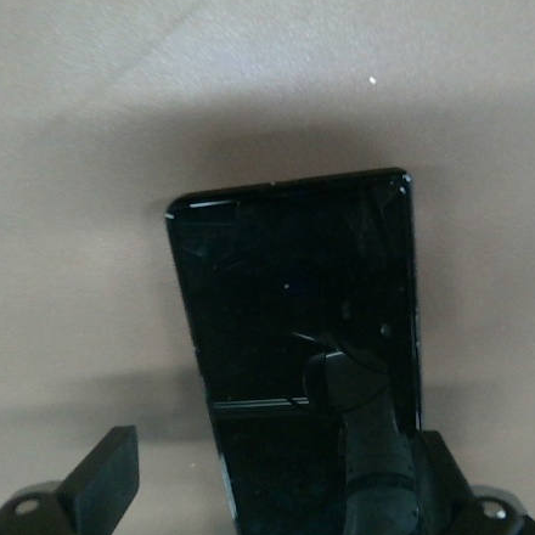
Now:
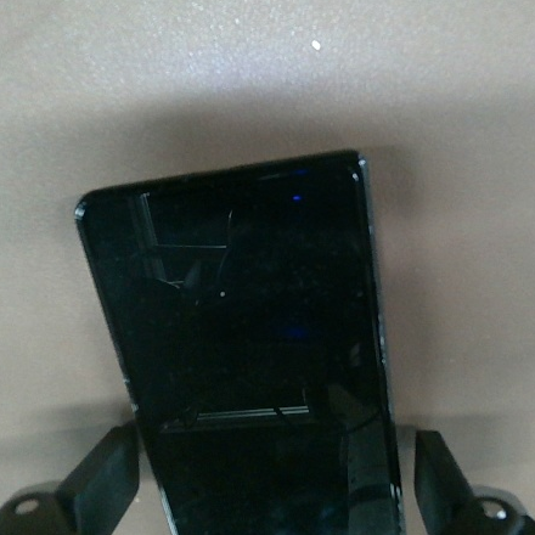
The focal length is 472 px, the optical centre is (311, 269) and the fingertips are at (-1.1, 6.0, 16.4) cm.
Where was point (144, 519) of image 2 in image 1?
[199, 476]
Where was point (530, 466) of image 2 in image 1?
[509, 431]
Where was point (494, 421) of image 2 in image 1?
[479, 388]
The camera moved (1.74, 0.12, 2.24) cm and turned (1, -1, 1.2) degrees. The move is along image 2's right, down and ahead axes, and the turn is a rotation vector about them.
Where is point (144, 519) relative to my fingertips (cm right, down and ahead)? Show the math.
Match in image 1: (199, 476)
Lens distortion: small
With the camera's turn undone = (199, 476) rotated by (-1, 1, -1.2) degrees = (211, 487)
Disparity in x = 211 - 144 = 67 px
Pixels from centre = 211 - 311 = -100 px
Depth = (focal length * move right - pixels from centre * move ahead) / disparity = (472 * 1.74 - (-100) * 2.24) / 67 = (821.28 - (-224)) / 67 = 1045.28 / 67 = 15.6 cm
Right of the camera = (x - centre x) * depth / focal length = (144 - 311) * 15.6 / 472 = -5.5 cm
Down from the camera = (y - centre y) * depth / focal length = (519 - 269) * 15.6 / 472 = 8.3 cm
Offset = (right, down, depth) - fingertips = (-5.5, 8.3, 15.6) - (-1.1, 6.0, 16.4) = (-4.4, 2.3, -0.8) cm
If I closed now, would that point be between the fingertips? no
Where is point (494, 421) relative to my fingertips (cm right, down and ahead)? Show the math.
Match in image 1: (479, 388)
Lens distortion: too large to triangulate
Estimated depth ≈ 14.5 cm
Right of the camera = (x - centre x) * depth / focal length = (494 - 311) * 14.5 / 472 = 5.6 cm
Down from the camera = (y - centre y) * depth / focal length = (421 - 269) * 14.5 / 472 = 4.7 cm
Offset = (right, down, depth) - fingertips = (5.6, 4.7, 14.5) - (-1.1, 6.0, 16.4) = (6.7, -1.3, -1.9) cm
If I closed now, would that point be between the fingertips? no
